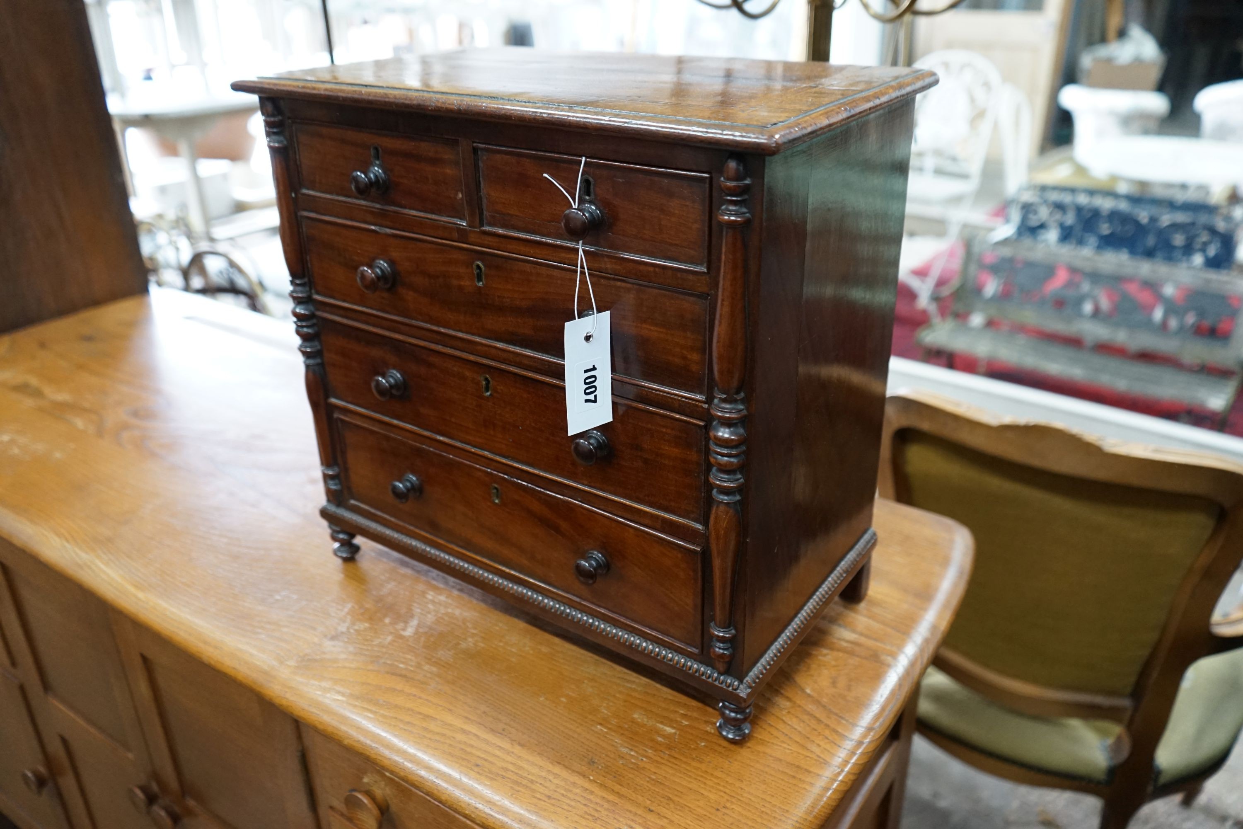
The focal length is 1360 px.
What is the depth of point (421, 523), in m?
0.88
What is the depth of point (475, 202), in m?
0.74
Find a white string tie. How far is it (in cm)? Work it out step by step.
Position in the image: (582, 255)
Endpoints: (584, 156), (589, 340)
Size in the image = √((589 - 584)² + (340 - 156)²) = 184 px
True size ≈ 9.7 cm
Distance = focal length × true size / size in the image = 1360 × 9.7 / 184 = 71.7 cm
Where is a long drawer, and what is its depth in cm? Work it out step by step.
Position in the image: (507, 299)
Endpoints: (310, 250), (705, 347)
Size in the image = √((705 - 310)² + (347 - 250)²) = 407 px
True size ≈ 22.8 cm
Distance = focal length × true size / size in the image = 1360 × 22.8 / 407 = 76.2 cm
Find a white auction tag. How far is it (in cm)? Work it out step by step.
Position in the image: (588, 373)
Endpoints: (586, 430), (591, 315)
Size in the image = √((591 - 586)² + (430 - 315)²) = 115 px
True size ≈ 6.2 cm
Distance = focal length × true size / size in the image = 1360 × 6.2 / 115 = 73.3 cm
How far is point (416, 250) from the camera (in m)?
0.79
